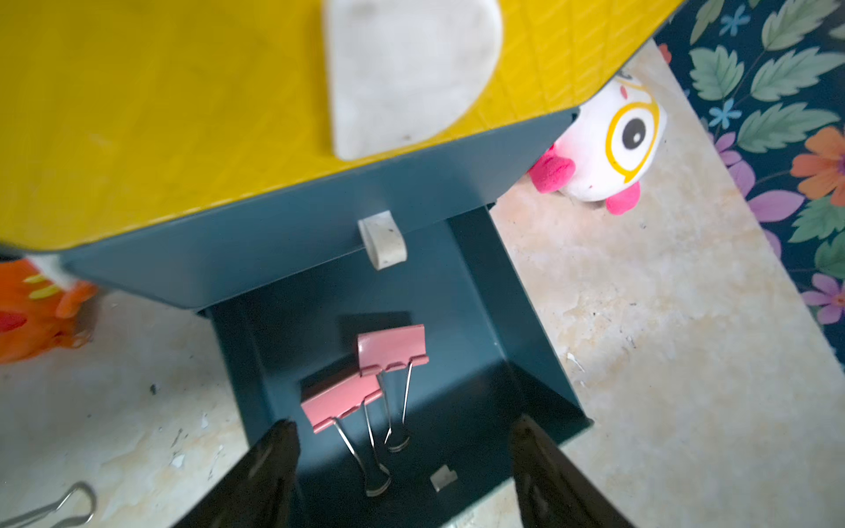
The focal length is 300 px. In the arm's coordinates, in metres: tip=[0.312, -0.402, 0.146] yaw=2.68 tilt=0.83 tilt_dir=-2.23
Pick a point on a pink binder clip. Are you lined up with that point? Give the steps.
Pink binder clip: at (356, 391)
Going straight down, the gripper lands at: (375, 402)
Offset right in the image ~ -0.014 m
Offset up in the image ~ 0.008 m
Image right, in the arm's axes = (cos(yaw), sin(yaw)) = (cos(2.68), sin(2.68)) = (-0.895, 0.445)
Image up, in the arm's axes = (-sin(yaw), cos(yaw)) = (-0.445, -0.895)
Move = offset right * image right + offset up * image up = -0.014 * (-0.895, 0.445) + 0.008 * (-0.445, -0.895) = (0.009, -0.013) m
New position = tip + move = (0.312, -0.402) + (0.009, -0.013) = (0.321, -0.415) m
Distance to move = sqrt(0.009**2 + (-0.013)**2) = 0.016 m
Lined up (within 0.02 m)? 0.016 < 0.02, so yes
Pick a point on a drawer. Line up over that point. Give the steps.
Drawer: at (288, 327)
Going straight down, the gripper lands at: (375, 402)
Offset right in the image ~ -0.065 m
Offset up in the image ~ 0.049 m
Image right, in the arm's axes = (cos(yaw), sin(yaw)) = (cos(2.68), sin(2.68)) = (-0.895, 0.445)
Image up, in the arm's axes = (-sin(yaw), cos(yaw)) = (-0.445, -0.895)
Move = offset right * image right + offset up * image up = -0.065 * (-0.895, 0.445) + 0.049 * (-0.445, -0.895) = (0.036, -0.073) m
New position = tip + move = (0.312, -0.402) + (0.036, -0.073) = (0.348, -0.475) m
Distance to move = sqrt(0.036**2 + (-0.073)**2) = 0.081 m
Lined up before moving (within 0.02 m)? 0.081 >= 0.02, so no
